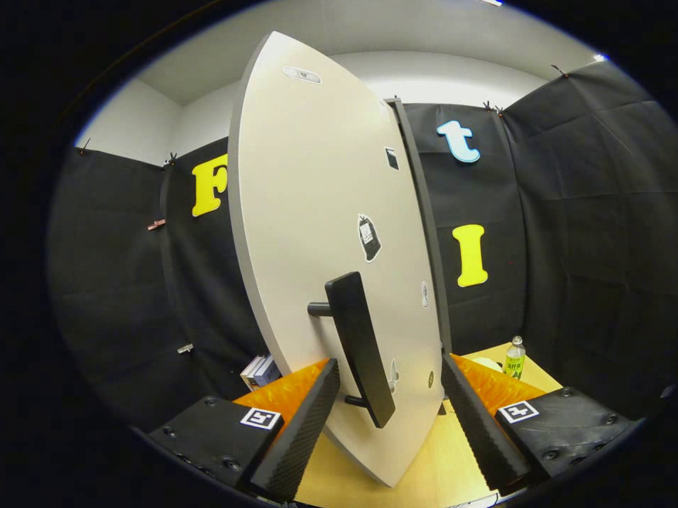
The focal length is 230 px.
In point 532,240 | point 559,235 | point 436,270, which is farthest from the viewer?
point 532,240

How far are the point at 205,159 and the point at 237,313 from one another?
80.3cm

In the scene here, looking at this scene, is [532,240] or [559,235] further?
[532,240]

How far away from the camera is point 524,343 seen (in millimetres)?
844

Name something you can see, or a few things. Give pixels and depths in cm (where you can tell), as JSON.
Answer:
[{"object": "shoe cabinet door", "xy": [310, 211]}, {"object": "green label", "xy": [515, 357], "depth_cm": 44.5}]

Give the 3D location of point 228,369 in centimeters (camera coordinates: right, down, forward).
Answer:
(-58.6, 63.1, 93.2)

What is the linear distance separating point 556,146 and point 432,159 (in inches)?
22.14

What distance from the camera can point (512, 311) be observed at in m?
0.854

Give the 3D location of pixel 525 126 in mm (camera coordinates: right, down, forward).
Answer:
(796, -707, 648)

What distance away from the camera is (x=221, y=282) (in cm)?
90.6

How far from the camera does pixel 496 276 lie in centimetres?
85.2

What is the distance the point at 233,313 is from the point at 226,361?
31.4 centimetres

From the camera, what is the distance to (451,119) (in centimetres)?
81.1

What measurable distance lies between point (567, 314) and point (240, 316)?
4.644 feet

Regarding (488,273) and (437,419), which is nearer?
(437,419)

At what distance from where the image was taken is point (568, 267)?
593mm

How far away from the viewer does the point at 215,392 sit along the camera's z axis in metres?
0.855

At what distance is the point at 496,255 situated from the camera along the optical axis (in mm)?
844
